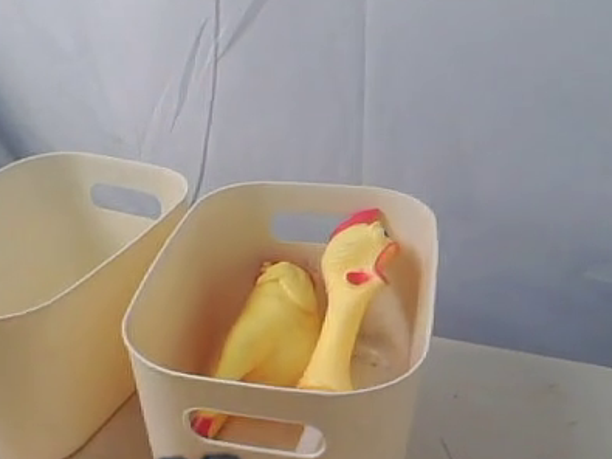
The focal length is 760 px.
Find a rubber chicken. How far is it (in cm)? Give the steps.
Position in the image: (273, 335)
Edge pixels: (241, 315), (314, 346)
Span in the image = √((314 − 241)² + (346 − 315)²) = 79 px
Real span ≈ 5.8 cm
Depth = focal length × real span / span in the image = 760 × 5.8 / 79 = 55.8 cm
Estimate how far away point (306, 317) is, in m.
0.571
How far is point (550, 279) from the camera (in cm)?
73.4
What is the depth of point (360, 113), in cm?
72.9
